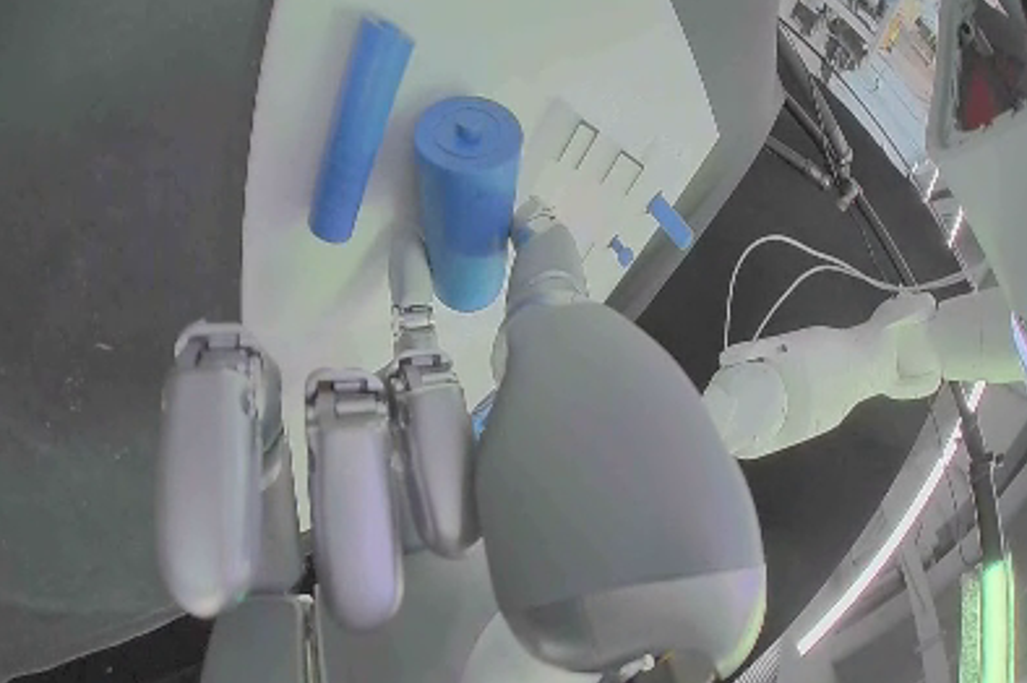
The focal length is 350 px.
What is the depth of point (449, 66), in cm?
9.7
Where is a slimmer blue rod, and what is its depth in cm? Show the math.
Position in the image: (361, 121)
Edge pixels: (326, 241), (390, 21)
Span in pixels = sqrt((390 - 326)^2 + (241 - 21)^2) = 229 px
Real span ≈ 5.1 cm
Distance from the camera = focal length * real span / span in pixels = 350 * 5.1 / 229 = 7.8 cm
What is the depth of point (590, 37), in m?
0.122
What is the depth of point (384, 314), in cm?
15.7
